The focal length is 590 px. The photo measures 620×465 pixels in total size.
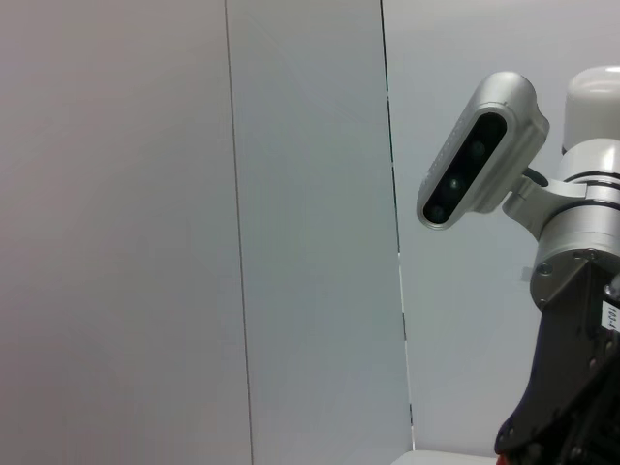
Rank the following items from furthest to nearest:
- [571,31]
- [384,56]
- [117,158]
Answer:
[384,56], [571,31], [117,158]

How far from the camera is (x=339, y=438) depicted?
758 mm

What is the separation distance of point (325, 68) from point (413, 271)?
13.58 inches

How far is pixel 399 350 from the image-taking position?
36.14 inches

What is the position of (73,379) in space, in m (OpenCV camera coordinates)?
(-0.174, 0.109, 0.451)

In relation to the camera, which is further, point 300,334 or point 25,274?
point 300,334

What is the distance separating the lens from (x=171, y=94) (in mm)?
559

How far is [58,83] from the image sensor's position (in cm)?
46.0

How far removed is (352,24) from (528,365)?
55.5cm

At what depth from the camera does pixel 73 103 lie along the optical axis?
1.542ft

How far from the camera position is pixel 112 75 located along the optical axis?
1.654 ft

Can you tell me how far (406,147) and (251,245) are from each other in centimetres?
39.8

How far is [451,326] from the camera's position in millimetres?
904

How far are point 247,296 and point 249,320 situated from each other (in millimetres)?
25

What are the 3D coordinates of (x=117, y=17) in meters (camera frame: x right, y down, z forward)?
(-0.160, -0.188, 0.514)

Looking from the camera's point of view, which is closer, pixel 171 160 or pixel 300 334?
pixel 171 160

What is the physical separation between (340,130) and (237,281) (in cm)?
30.5

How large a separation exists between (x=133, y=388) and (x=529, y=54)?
0.69 metres

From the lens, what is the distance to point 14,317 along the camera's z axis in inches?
16.42

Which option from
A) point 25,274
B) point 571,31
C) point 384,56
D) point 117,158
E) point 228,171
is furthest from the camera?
point 384,56

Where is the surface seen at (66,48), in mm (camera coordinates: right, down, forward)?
(-186, -147, 469)

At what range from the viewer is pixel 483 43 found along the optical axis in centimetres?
87.5

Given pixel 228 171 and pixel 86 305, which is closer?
pixel 86 305
